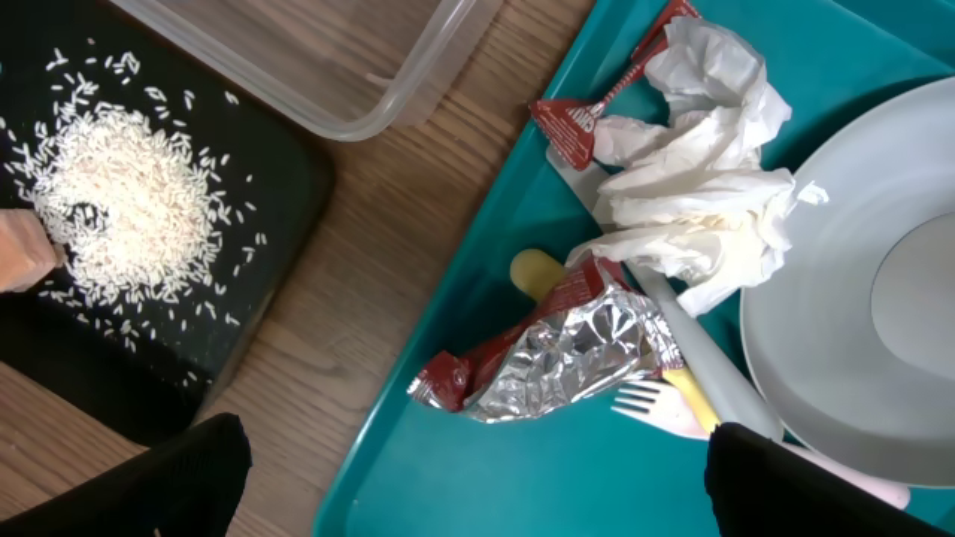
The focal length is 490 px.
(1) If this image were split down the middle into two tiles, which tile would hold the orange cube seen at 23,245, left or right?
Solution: left
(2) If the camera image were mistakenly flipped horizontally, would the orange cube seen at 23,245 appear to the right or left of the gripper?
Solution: right
